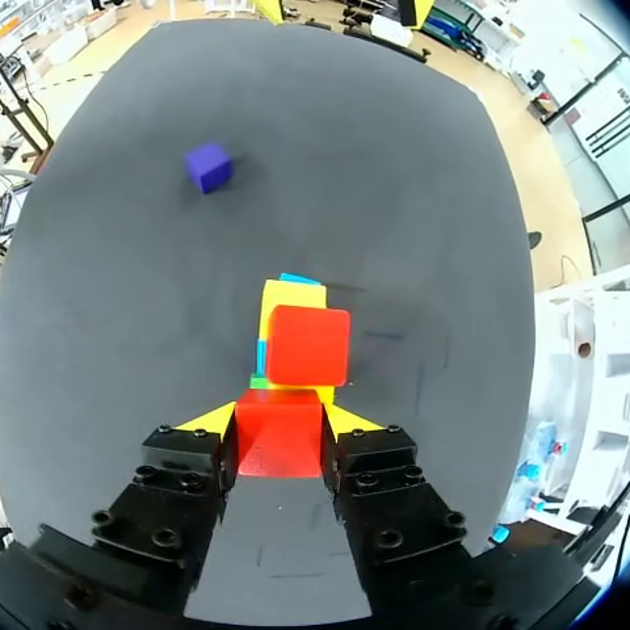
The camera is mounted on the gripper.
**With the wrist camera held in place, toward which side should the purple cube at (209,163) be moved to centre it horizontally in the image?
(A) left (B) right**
B

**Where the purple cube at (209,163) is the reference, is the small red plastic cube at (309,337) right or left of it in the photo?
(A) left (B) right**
B

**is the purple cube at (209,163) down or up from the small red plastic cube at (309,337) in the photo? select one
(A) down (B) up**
B

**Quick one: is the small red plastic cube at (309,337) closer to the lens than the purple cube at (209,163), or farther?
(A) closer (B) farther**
A

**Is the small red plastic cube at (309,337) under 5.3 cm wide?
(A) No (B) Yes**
B

